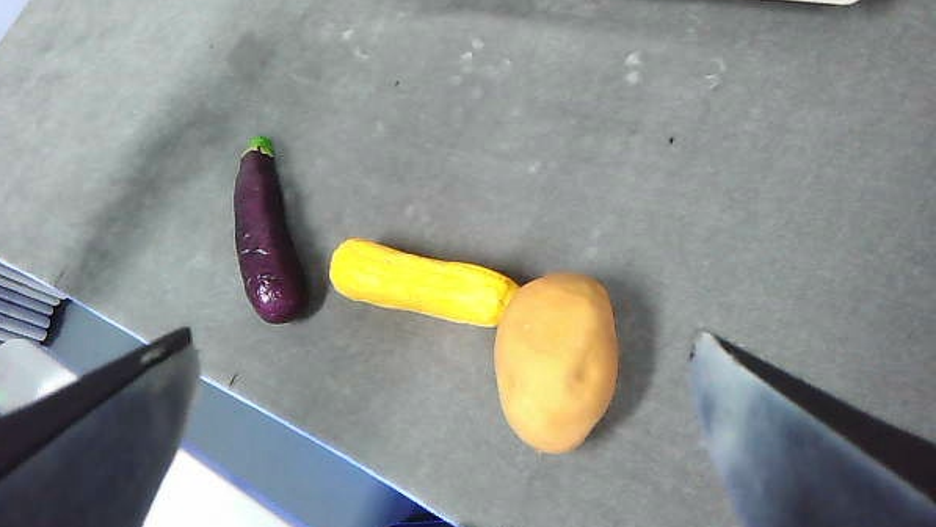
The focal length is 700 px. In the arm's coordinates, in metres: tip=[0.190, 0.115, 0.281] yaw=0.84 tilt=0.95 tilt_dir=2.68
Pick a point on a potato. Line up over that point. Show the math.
Potato: pixel (554, 348)
Spot straight below the gripper: (634, 524)
Error right in the image ~ -0.021 m
Error up in the image ~ 0.071 m
Image right, in the arm's axes = (cos(yaw), sin(yaw)) = (cos(0.84), sin(0.84)) = (0.667, 0.745)
Image up, in the arm's axes = (-sin(yaw), cos(yaw)) = (-0.745, 0.667)
Move = error right * image right + error up * image up = -0.021 * (0.667, 0.745) + 0.071 * (-0.745, 0.667) = (-0.067, 0.032) m
New position = tip + move = (0.190, 0.115) + (-0.067, 0.032) = (0.123, 0.147) m
Length of the move = sqrt((-0.067)**2 + 0.032**2) = 0.074 m
Lined up before moving (within 0.02 m)? 0.074 >= 0.02, so no
